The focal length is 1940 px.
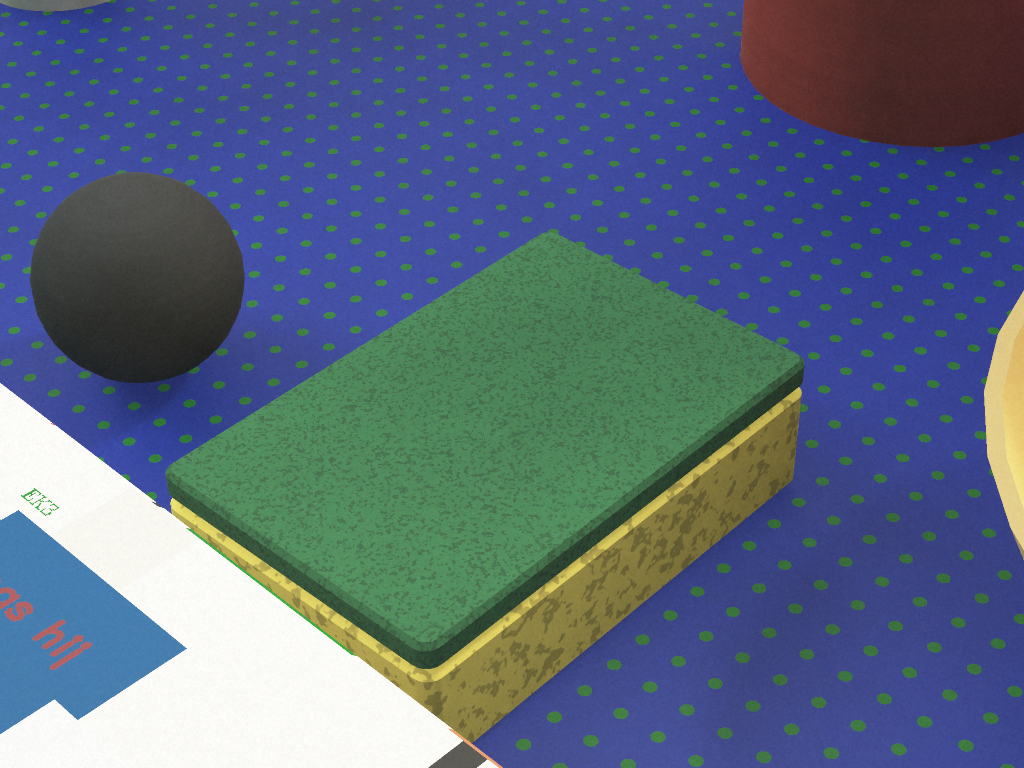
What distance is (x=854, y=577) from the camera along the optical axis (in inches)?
14.08

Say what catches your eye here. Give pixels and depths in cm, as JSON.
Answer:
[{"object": "sponge", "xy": [501, 473], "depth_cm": 33.5}]

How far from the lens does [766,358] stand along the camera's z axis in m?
0.360

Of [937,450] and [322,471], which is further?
[937,450]

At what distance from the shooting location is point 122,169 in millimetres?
472

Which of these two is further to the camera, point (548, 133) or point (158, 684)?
point (548, 133)

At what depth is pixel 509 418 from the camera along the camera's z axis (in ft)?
1.138

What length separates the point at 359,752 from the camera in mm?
198

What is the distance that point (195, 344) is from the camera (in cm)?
38.9

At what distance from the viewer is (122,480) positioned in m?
0.232

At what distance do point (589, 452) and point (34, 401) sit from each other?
129 mm

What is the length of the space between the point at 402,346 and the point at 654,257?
0.311 ft

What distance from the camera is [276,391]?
0.403 meters

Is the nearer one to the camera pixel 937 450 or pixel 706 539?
pixel 706 539

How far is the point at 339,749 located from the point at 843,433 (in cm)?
21.1

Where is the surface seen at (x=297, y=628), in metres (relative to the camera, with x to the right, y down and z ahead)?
(-0.023, 0.027, 0.212)

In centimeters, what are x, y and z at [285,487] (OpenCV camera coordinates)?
(-3.9, 1.8, 33.3)

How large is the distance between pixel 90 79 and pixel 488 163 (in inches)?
4.46
